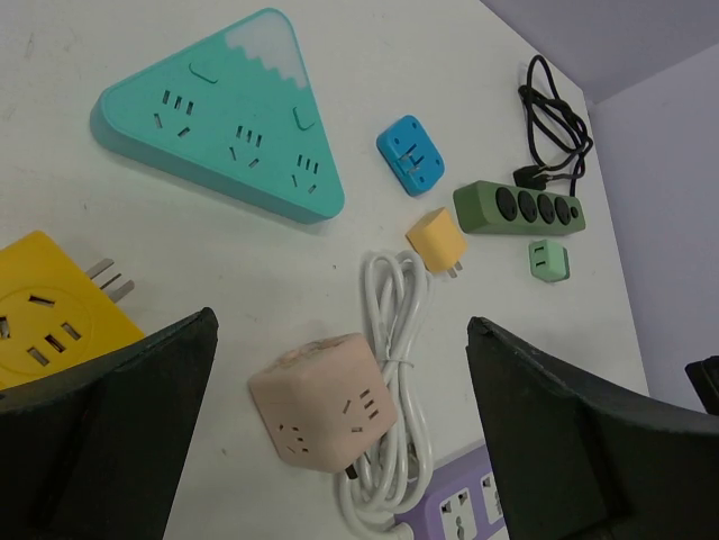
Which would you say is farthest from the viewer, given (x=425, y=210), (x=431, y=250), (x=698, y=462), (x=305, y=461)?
(x=425, y=210)

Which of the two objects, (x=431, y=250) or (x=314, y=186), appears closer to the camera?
(x=314, y=186)

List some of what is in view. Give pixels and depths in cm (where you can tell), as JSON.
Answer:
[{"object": "coiled white cable", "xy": [388, 304]}, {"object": "teal triangular power strip", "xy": [224, 125], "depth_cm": 24.8}, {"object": "pink cube socket block", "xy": [326, 399], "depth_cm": 22.4}]

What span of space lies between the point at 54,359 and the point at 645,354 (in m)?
0.86

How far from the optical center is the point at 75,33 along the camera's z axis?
9.45 inches

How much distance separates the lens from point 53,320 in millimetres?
155

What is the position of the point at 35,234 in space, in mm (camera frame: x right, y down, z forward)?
(-117, -14, 158)

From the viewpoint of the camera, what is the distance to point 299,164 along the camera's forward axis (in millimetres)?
279

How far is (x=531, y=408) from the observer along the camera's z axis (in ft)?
0.31

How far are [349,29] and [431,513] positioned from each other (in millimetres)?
400

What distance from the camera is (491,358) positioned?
0.403ft

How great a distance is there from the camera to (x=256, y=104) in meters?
0.26

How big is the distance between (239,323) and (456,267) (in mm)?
214

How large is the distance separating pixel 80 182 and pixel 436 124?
34.0 centimetres

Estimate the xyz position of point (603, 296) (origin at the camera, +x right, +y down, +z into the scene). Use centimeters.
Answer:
(36.4, 3.5, 64.5)

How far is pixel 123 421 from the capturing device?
92 millimetres

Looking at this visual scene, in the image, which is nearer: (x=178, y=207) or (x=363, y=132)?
(x=178, y=207)

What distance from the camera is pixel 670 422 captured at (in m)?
0.07
